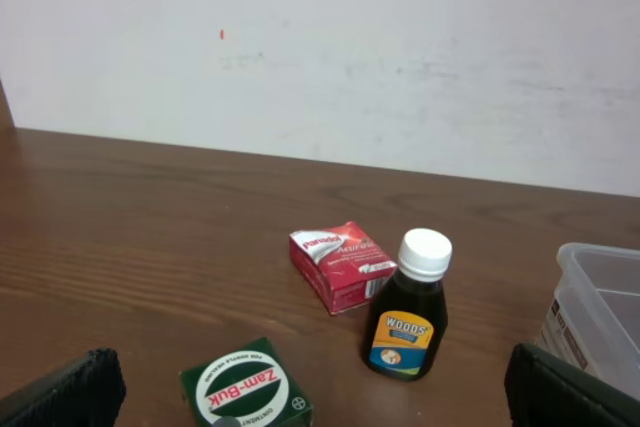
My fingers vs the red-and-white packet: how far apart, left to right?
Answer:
1.3 inches to the right
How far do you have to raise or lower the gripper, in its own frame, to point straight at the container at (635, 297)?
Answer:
4.0 inches down
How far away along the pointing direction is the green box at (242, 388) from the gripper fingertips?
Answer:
4.2 inches
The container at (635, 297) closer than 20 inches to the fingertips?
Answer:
yes
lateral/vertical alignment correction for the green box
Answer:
1.5 inches to the left / 5.0 inches down
